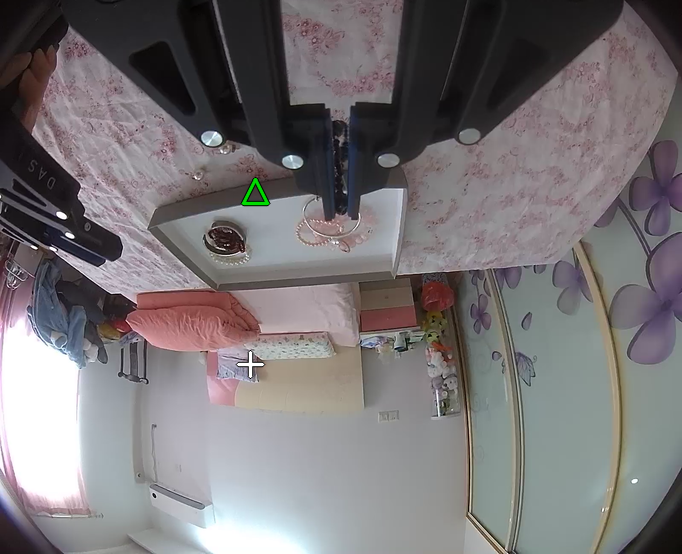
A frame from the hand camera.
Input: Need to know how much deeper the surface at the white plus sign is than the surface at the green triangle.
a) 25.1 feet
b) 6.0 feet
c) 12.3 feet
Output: b
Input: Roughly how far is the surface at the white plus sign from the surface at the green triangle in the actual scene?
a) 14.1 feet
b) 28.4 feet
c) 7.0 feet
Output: c
